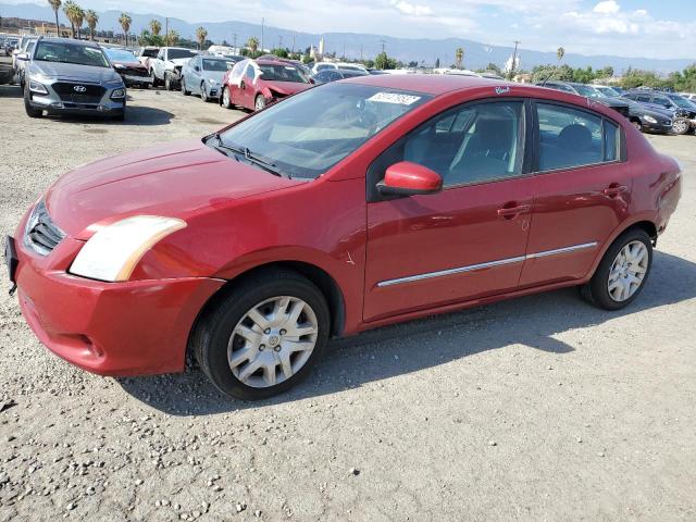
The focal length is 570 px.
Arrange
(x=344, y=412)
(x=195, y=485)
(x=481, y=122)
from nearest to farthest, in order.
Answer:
(x=195, y=485) → (x=344, y=412) → (x=481, y=122)

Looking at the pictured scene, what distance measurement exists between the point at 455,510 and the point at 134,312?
1640mm

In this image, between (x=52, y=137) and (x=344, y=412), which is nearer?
(x=344, y=412)

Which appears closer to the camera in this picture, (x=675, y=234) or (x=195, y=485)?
(x=195, y=485)

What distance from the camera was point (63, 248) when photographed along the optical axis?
2.64 metres

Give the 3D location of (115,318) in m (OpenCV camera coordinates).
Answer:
(-1.03, 0.25, 2.55)

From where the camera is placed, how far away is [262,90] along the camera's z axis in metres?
14.6

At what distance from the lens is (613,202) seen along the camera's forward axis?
418 centimetres

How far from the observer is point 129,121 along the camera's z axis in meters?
12.9

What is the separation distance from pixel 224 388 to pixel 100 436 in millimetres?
603

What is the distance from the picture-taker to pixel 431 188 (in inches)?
117

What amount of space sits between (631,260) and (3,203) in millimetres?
5895

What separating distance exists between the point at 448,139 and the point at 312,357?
5.00 feet

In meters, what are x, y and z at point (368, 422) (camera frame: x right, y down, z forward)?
(0.10, 0.83, 2.95)

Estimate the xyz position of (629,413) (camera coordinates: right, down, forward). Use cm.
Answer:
(159, 87, 326)

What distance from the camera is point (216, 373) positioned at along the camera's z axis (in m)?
2.85

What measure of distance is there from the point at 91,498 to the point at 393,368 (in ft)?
5.83

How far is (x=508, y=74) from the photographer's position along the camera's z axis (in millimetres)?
53000

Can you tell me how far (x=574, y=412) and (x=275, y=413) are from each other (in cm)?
166

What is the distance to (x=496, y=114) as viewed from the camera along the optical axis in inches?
146

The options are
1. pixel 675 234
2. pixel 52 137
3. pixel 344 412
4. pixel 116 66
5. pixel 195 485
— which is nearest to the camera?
pixel 195 485

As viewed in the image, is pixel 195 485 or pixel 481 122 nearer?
pixel 195 485

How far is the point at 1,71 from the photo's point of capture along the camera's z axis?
14.0 meters
